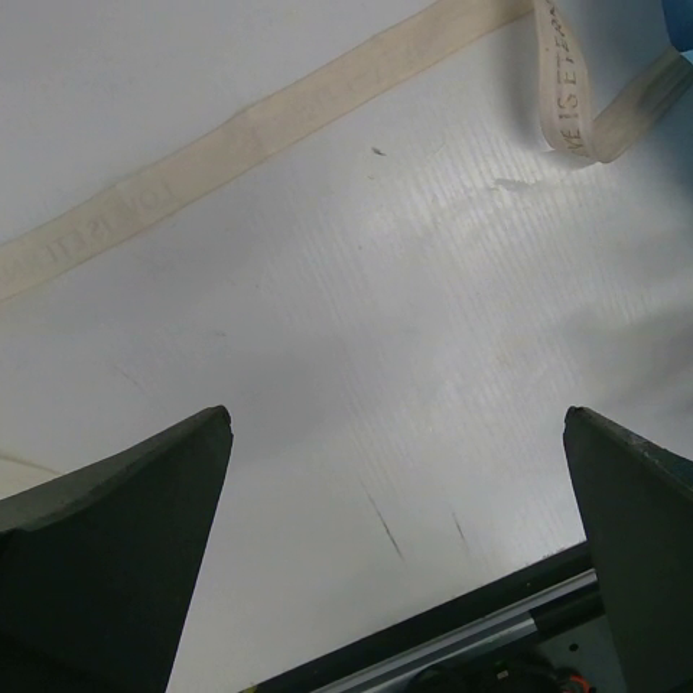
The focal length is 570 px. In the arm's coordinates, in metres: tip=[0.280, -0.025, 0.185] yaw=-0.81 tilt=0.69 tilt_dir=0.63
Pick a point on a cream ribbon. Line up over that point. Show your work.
Cream ribbon: at (419, 42)
Where the gripper would land: (367, 327)
Gap right in the image ~ 0.027 m
Gap up in the image ~ 0.148 m
Image right, in the arm's axes = (cos(yaw), sin(yaw)) = (cos(-0.81), sin(-0.81)) = (0.689, -0.724)
Image up, in the arm's axes = (-sin(yaw), cos(yaw)) = (0.724, 0.689)
Move = gap right * image right + gap up * image up = 0.027 * (0.689, -0.724) + 0.148 * (0.724, 0.689) = (0.126, 0.082) m
Goal = tip + move = (0.280, -0.025) + (0.126, 0.082) = (0.406, 0.057) m
Distance to move = sqrt(0.126**2 + 0.082**2) = 0.150 m
Lined up already (within 0.02 m)? 0.150 >= 0.02, so no
